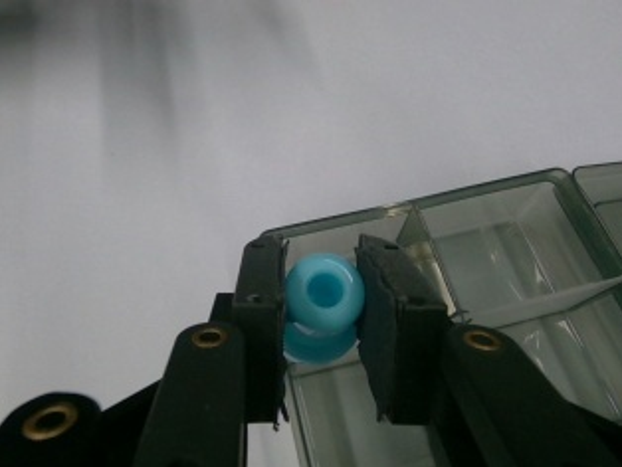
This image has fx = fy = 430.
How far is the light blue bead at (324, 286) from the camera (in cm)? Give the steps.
True size ≈ 1.5 cm
Endpoints: (324, 254), (324, 333)
Apparent size = 333 - 254 = 79 px
Depth = focal length × true size / apparent size = 430 × 1.5 / 79 = 8.2 cm
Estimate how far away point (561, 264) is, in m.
0.198
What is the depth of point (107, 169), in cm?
23.7
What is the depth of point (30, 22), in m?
0.293
